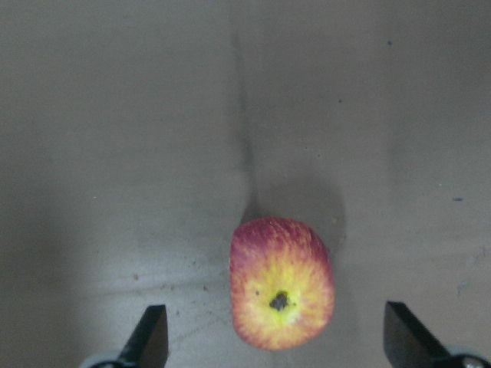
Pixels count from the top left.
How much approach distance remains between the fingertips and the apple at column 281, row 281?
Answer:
0.021m
